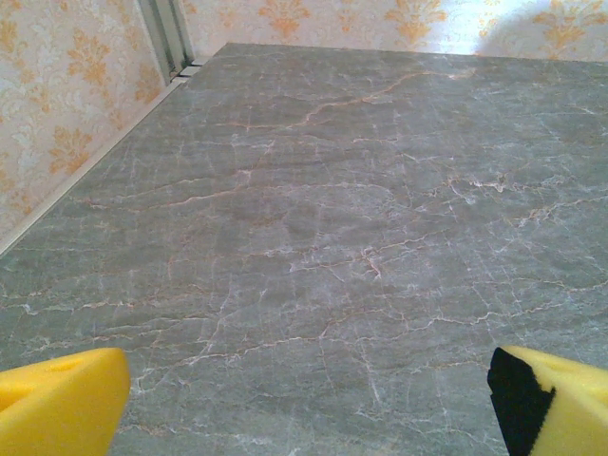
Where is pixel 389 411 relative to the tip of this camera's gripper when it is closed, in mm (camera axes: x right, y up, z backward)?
(37, -43, -65)

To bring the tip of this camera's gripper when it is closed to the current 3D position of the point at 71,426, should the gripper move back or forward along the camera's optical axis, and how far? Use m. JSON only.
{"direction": "back", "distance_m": 0.017}

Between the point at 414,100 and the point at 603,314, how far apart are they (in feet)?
0.742

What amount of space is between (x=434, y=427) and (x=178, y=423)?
10.9 cm

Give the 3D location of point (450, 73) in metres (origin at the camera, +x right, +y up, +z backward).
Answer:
(0.150, 0.154, -0.368)

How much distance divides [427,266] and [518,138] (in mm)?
154

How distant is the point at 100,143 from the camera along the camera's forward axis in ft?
1.296

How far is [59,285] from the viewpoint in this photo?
0.217 metres

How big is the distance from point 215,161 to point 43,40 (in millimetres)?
194

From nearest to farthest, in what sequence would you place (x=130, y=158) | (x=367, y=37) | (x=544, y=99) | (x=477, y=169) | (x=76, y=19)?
(x=477, y=169) → (x=130, y=158) → (x=544, y=99) → (x=76, y=19) → (x=367, y=37)

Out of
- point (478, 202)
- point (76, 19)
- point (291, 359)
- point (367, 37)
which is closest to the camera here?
point (291, 359)

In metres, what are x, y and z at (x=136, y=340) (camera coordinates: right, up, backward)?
(-0.083, -0.057, -0.189)

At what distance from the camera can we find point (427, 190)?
0.252 meters

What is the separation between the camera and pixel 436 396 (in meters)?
0.161

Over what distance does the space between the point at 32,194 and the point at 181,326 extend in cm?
23.9

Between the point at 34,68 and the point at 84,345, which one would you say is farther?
the point at 34,68

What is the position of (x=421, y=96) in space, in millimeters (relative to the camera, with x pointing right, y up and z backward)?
(112, 121, -340)

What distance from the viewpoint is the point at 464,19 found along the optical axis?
37.7cm

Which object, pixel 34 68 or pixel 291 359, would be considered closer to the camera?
pixel 291 359

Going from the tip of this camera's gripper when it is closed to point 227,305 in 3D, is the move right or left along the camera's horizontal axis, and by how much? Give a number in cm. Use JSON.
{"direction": "left", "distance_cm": 4.0}

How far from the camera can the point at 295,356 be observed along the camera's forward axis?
178mm

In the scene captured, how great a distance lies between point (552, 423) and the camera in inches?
2.78

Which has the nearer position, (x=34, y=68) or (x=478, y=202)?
(x=478, y=202)

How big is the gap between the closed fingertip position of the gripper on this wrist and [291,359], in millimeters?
88

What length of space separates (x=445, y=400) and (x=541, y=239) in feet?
0.389

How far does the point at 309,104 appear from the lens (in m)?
0.343

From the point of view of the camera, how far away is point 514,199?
0.790ft
